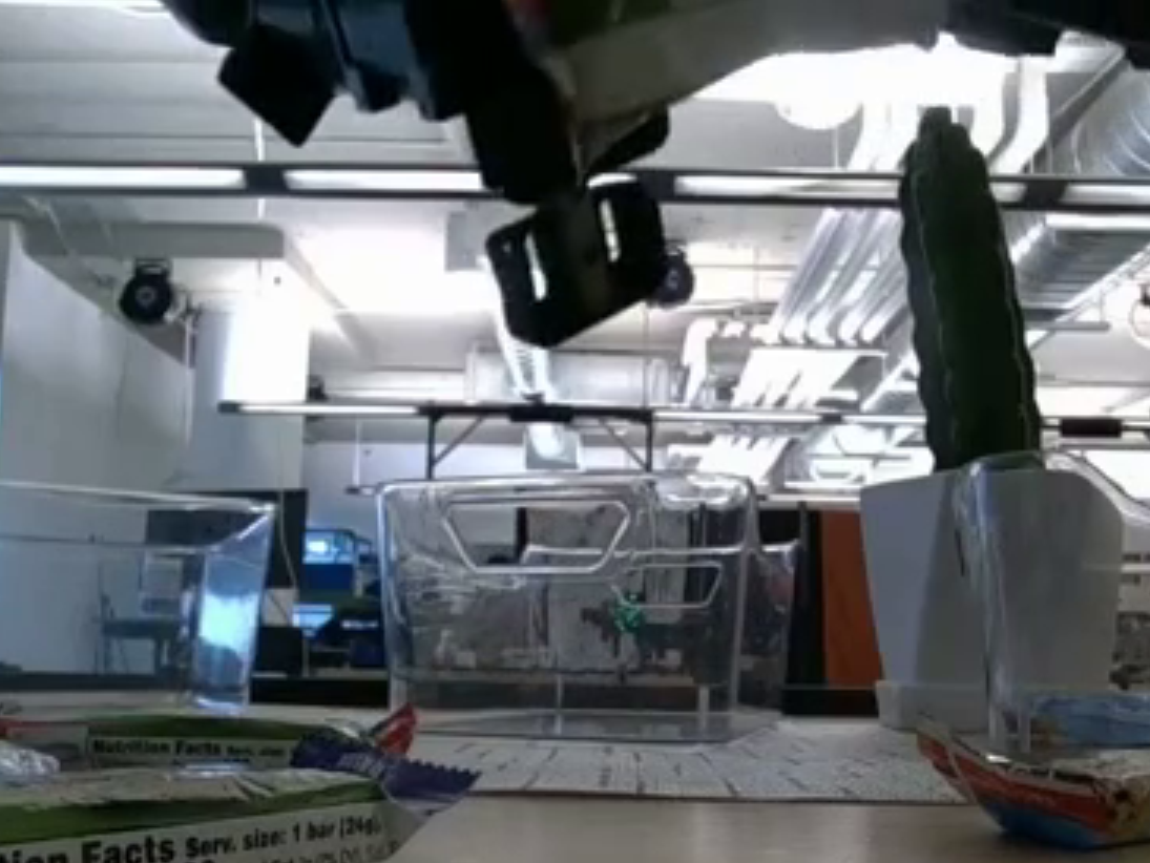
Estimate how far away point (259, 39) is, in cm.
34.4
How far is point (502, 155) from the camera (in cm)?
26.5
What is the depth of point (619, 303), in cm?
31.5
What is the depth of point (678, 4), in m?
0.311
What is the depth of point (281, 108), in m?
0.356
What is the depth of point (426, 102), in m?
0.283
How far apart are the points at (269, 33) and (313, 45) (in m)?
0.031
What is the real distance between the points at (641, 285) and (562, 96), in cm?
8.5
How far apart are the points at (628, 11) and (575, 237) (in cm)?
7.0
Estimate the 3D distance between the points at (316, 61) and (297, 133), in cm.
4.0
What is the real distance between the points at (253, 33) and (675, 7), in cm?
14.2
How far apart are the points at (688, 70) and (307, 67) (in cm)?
17.0
